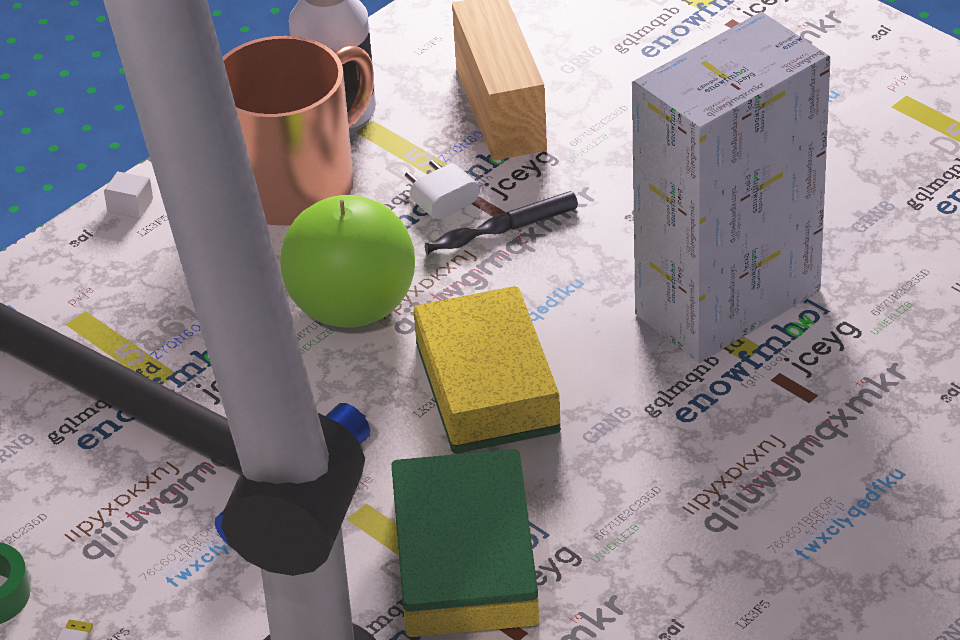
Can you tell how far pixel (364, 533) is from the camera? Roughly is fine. Roughly 1.7 metres.
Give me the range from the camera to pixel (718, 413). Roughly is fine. Roughly 1.7 metres.
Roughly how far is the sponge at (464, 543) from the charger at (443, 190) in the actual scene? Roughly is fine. Roughly 0.3 metres.
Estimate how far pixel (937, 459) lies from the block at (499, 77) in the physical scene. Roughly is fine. Roughly 0.4 metres.
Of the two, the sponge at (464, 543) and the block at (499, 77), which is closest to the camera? The sponge.
